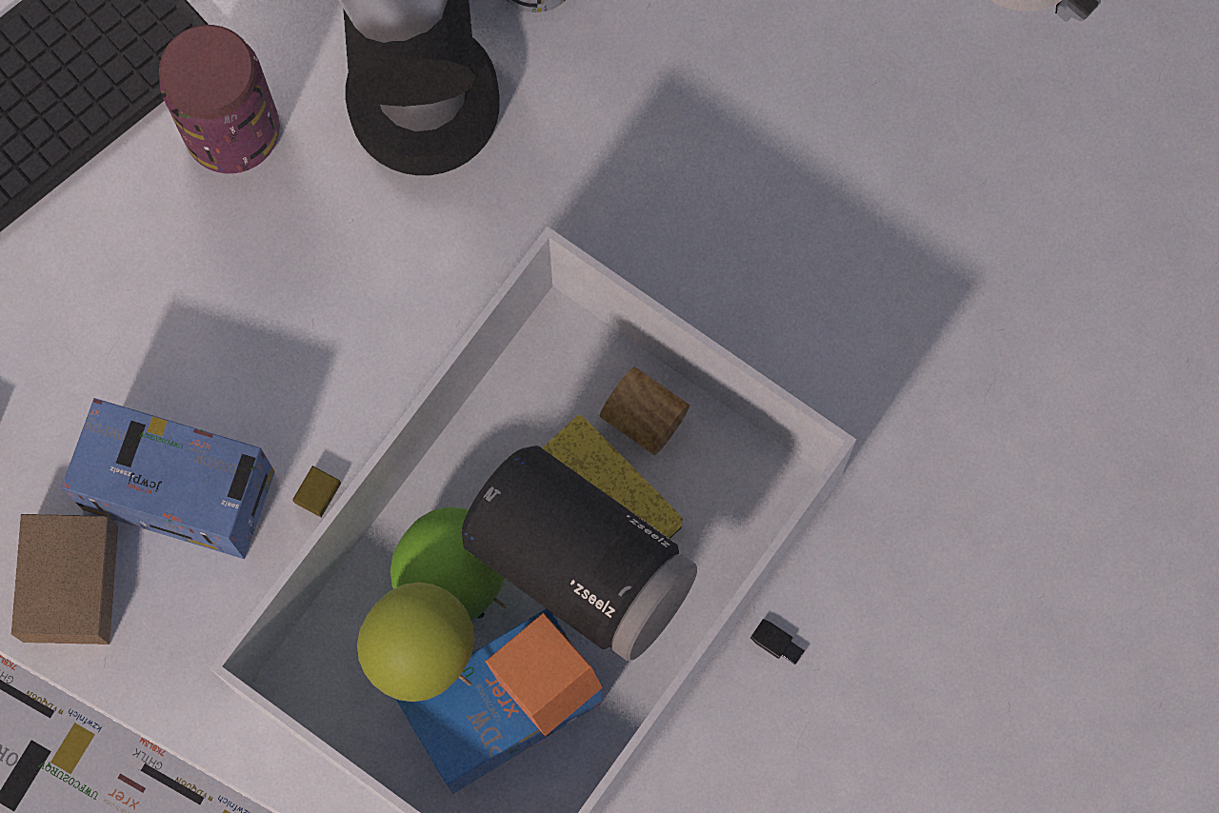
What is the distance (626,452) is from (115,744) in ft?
3.291

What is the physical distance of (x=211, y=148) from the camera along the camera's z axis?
1820mm

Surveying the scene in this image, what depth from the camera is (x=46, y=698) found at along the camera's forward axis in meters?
2.630

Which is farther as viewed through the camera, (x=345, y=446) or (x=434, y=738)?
(x=345, y=446)

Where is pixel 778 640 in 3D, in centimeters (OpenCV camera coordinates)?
(12.0, 16.6, 178.8)

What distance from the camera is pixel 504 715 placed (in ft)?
5.612

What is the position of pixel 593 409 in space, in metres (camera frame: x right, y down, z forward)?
(-0.011, 0.002, 1.833)

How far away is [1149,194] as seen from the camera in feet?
6.155

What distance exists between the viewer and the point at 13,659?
5.879 feet

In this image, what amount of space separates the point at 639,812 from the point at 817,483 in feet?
0.886

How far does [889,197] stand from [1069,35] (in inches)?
7.47

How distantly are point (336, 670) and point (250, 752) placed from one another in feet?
0.271

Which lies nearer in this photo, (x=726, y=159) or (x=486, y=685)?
(x=486, y=685)

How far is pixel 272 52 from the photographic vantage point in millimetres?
1904

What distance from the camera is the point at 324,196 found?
1876 millimetres

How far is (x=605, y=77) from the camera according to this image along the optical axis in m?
1.899
